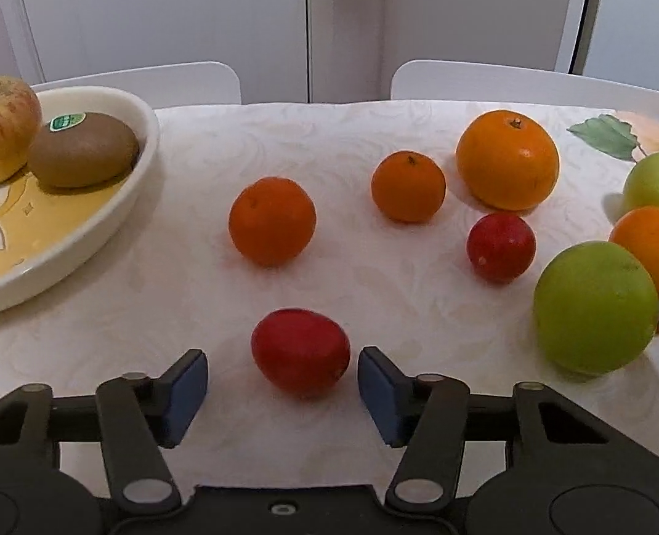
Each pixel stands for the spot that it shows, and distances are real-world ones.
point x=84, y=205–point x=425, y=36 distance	71.8 cm
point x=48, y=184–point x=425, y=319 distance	21.0 cm
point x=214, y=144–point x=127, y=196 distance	9.5 cm
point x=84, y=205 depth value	22.2 cm
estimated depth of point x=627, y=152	29.5 cm
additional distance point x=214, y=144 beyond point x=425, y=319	8.2 cm
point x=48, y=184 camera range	21.9 cm
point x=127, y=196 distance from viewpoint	18.7 cm
